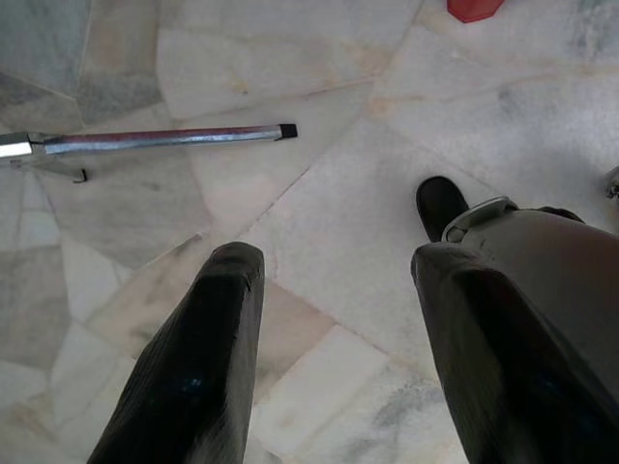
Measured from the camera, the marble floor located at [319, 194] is twenty-five inches away.
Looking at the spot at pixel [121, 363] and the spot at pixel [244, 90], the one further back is the spot at pixel [121, 363].
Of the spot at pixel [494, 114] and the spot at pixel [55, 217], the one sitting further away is the spot at pixel [55, 217].
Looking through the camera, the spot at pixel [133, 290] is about twenty-nine inches away.
